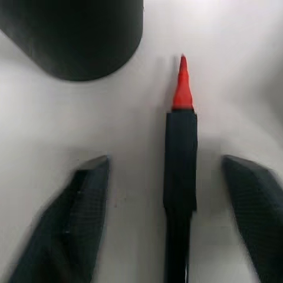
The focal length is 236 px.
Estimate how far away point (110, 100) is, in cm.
11.2
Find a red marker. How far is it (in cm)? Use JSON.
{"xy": [181, 159], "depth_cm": 9.5}
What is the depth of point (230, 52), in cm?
11.6
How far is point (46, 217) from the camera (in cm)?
6.4
